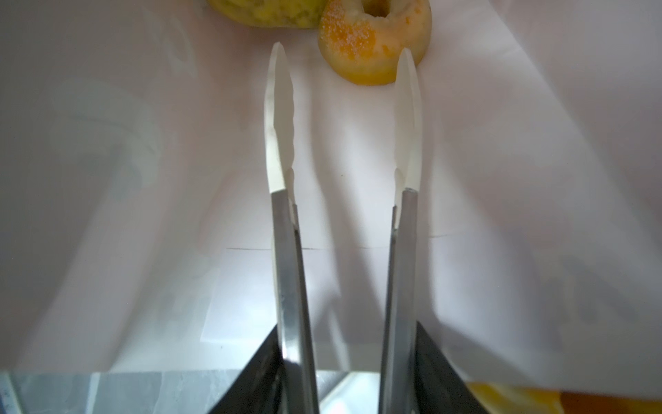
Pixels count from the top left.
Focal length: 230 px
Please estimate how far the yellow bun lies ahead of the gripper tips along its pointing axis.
roughly 13.0 centimetres
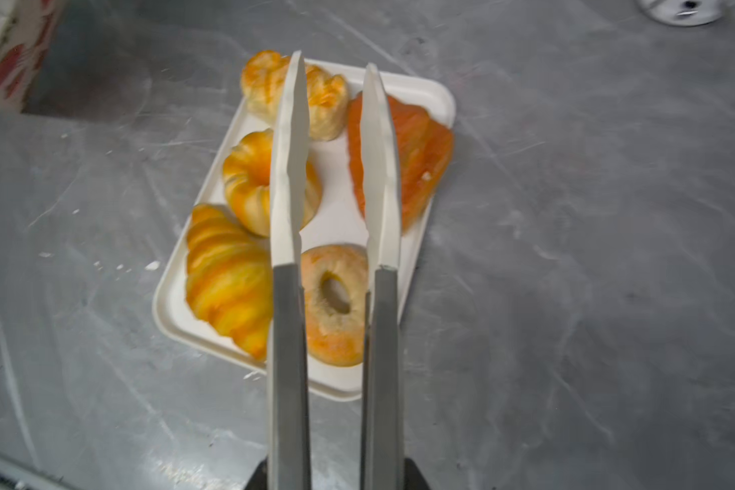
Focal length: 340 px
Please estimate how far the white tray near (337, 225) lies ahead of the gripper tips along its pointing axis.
roughly 24.7 centimetres
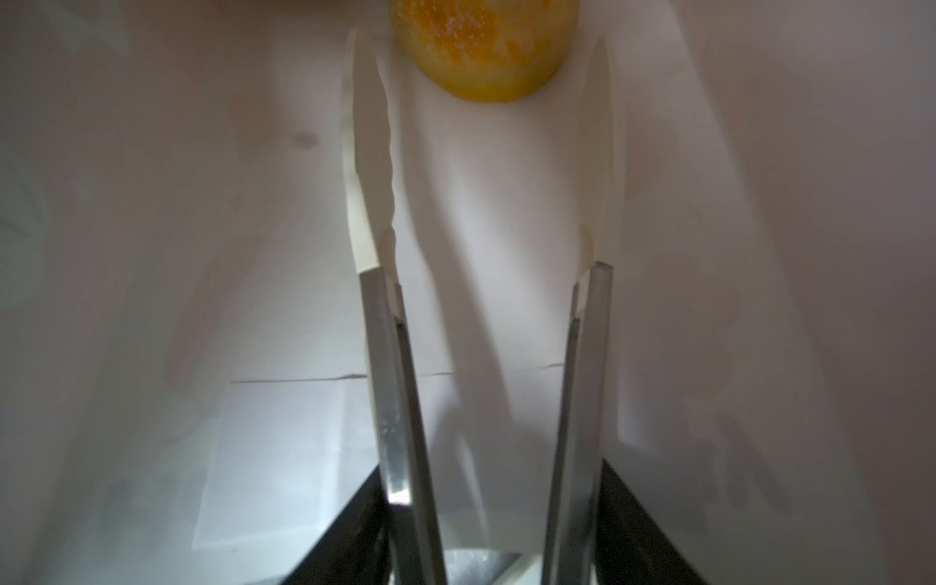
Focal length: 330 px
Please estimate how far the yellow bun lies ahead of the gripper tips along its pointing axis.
roughly 9.5 centimetres
